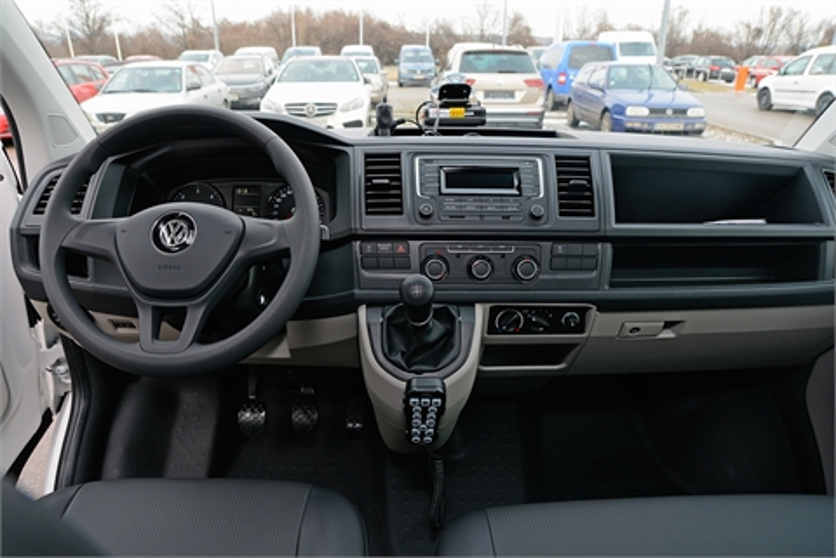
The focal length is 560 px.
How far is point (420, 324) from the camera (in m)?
1.46
